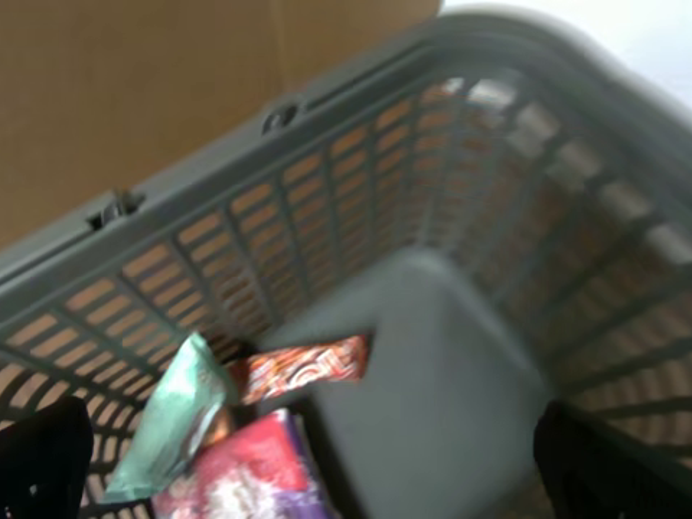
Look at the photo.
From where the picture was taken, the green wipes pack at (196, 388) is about 14.3in away.
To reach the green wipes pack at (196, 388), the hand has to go left.
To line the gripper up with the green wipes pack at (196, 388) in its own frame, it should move 3.4in left and 7.0in down.
